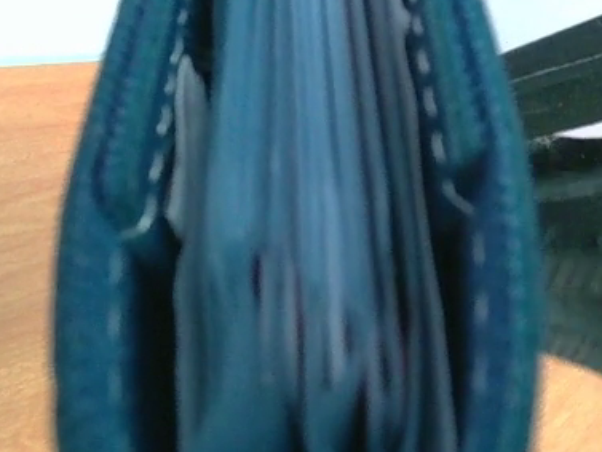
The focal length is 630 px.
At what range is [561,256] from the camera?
0.279 ft

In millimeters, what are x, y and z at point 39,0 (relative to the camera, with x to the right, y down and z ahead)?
(-256, -221, 608)

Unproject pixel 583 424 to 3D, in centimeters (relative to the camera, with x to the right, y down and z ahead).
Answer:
(26.3, 18.4, 57.8)

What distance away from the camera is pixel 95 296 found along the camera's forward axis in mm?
52

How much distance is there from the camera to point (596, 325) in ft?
0.278

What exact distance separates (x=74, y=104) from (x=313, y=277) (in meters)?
0.607

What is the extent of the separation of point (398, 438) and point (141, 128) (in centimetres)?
3.4

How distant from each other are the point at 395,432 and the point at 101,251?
29 mm

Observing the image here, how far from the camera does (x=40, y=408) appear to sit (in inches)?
15.94

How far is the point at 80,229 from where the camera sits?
0.054 meters

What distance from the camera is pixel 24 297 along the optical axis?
0.451 m

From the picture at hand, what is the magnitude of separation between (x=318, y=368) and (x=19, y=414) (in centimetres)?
40.0

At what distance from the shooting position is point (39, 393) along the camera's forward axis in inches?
16.17

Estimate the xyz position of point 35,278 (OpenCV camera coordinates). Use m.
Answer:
(-0.193, 0.038, 0.465)

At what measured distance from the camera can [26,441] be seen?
38.9cm

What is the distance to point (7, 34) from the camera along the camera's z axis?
0.616 meters

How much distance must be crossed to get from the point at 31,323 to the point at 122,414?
1.407 ft
